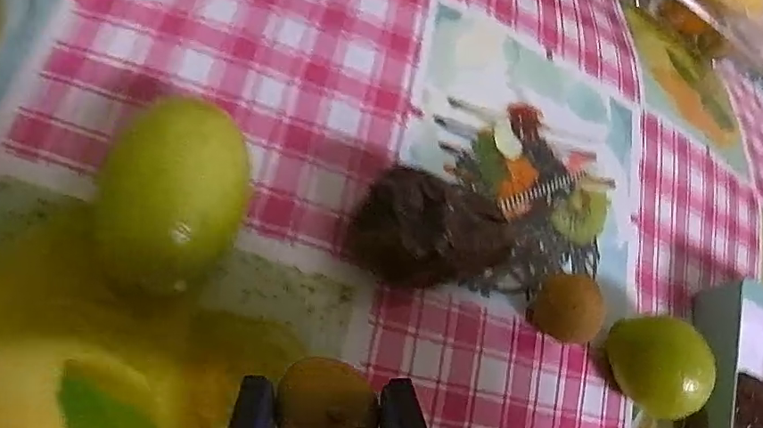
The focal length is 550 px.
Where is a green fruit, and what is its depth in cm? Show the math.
Position in the image: (175, 181)
Opposite edges: (152, 293), (191, 98)
Size in pixels = sqrt((191 - 152)^2 + (293 - 98)^2) = 199 px
Actual size: about 4.9 cm
Distance = focal length * actual size / size in pixels = 550 * 4.9 / 199 = 13.5 cm
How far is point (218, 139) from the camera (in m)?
0.131
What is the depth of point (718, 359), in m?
0.197
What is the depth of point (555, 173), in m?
0.210
